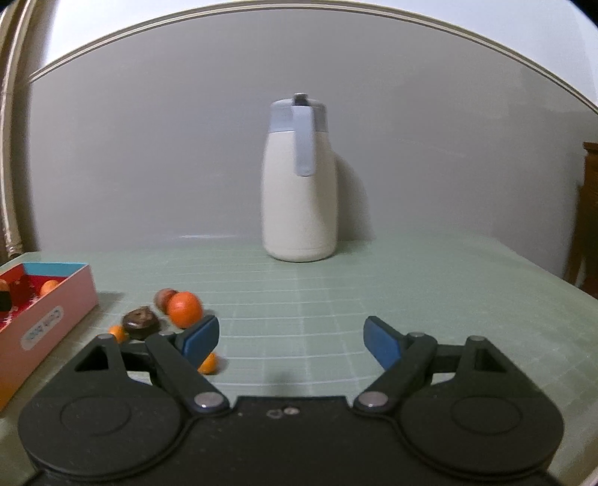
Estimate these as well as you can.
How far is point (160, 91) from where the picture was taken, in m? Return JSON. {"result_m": 0.477}
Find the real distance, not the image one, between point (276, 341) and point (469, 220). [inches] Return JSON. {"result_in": 22.1}
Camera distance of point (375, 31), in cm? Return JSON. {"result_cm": 44.2}
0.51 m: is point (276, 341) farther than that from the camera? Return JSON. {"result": false}
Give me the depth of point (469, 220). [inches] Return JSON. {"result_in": 22.2}
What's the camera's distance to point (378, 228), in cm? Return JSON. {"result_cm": 56.9}
